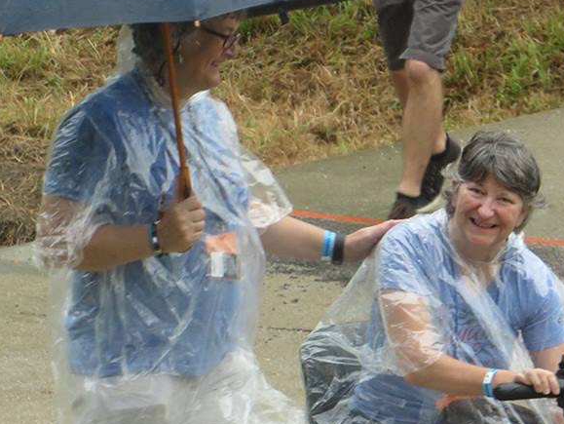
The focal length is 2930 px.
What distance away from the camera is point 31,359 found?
10.3 metres

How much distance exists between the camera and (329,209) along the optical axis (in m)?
13.2

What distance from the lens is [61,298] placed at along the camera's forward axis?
625 centimetres

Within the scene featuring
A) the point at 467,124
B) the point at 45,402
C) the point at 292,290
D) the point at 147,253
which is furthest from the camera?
the point at 467,124

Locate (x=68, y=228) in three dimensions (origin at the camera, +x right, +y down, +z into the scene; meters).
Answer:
(-0.44, 0.03, 5.98)

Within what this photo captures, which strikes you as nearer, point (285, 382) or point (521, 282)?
point (521, 282)

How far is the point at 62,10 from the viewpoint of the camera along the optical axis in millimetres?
5451

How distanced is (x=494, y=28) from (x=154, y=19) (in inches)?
560

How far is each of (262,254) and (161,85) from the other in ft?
1.97

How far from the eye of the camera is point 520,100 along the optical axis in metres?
17.7

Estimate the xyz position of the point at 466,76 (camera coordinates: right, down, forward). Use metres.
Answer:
(1.15, -0.85, 18.32)

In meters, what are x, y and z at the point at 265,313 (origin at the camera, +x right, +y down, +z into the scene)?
(-0.06, 0.38, 10.93)

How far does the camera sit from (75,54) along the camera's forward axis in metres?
19.5

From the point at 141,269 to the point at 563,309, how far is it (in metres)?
1.01

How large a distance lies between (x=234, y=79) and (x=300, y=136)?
248 cm

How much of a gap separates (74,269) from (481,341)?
0.91 meters

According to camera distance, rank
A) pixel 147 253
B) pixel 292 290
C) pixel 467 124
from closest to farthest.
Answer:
1. pixel 147 253
2. pixel 292 290
3. pixel 467 124

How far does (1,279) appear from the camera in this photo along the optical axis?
11.9 meters

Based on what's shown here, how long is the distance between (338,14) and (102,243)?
14.2 m

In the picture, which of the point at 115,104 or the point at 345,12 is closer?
the point at 115,104

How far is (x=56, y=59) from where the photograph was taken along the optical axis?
62.8 ft

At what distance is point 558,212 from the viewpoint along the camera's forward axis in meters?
12.9

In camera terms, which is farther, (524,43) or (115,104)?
(524,43)
